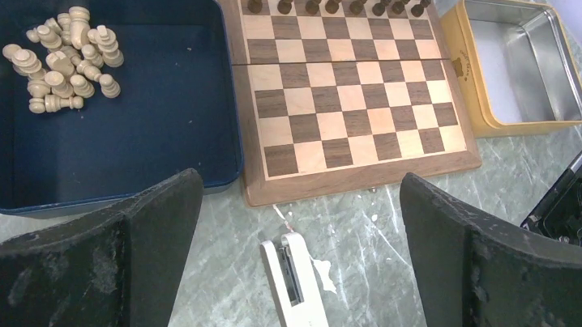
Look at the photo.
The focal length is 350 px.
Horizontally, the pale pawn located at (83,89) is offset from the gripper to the left.
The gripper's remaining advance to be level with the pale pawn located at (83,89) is 14.7 cm.
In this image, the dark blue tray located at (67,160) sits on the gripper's left.
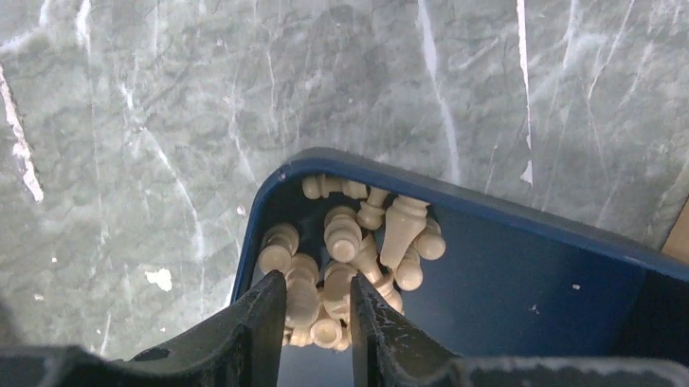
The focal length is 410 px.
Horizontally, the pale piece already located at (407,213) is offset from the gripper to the right.
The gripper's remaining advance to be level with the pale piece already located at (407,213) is 2.6 cm.
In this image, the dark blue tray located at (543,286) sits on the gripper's right.
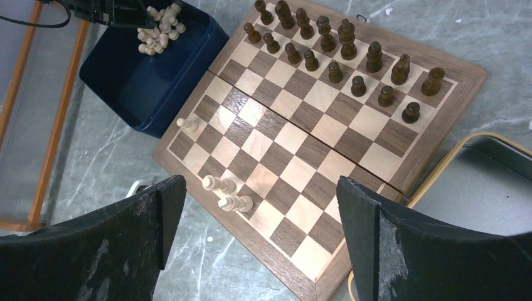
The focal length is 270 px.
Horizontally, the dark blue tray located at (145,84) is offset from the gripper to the left.
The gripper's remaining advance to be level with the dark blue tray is 28.7 cm.
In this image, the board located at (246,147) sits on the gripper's left.
